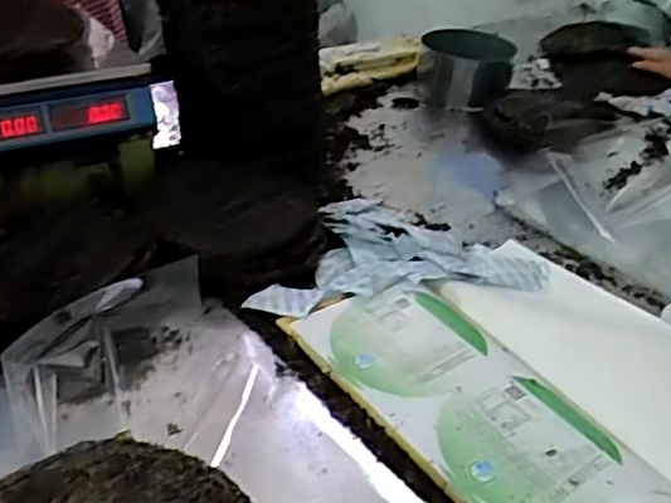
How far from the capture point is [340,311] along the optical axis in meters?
0.799

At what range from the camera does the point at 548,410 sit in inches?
27.39

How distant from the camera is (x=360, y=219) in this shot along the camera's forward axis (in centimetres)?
96.4

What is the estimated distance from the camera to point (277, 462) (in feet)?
2.145

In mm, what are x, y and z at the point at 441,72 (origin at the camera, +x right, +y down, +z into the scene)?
(205, -348, 1436)

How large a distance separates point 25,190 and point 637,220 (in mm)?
913

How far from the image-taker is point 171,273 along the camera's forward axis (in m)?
0.715

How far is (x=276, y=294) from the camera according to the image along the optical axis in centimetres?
83.1

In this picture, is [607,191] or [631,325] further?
[607,191]

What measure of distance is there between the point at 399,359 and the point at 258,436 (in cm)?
16.2

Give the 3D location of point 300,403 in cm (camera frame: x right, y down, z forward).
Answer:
(-3.4, 14.5, 70.9)

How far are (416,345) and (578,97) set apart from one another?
0.789 meters

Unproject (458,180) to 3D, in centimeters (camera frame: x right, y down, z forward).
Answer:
(19.7, -11.4, 118.6)

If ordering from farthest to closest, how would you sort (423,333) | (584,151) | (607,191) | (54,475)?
1. (584,151)
2. (607,191)
3. (423,333)
4. (54,475)

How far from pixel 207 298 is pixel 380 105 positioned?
0.729 m

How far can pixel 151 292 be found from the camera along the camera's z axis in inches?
28.21

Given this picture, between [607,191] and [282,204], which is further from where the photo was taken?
[607,191]

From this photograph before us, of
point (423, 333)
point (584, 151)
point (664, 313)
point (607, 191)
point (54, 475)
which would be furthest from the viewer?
point (584, 151)

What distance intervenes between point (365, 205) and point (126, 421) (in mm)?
457

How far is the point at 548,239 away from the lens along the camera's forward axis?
104.4 centimetres

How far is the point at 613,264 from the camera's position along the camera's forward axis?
3.261ft

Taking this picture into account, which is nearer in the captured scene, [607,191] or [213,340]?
[213,340]

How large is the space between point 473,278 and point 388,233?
12.2cm
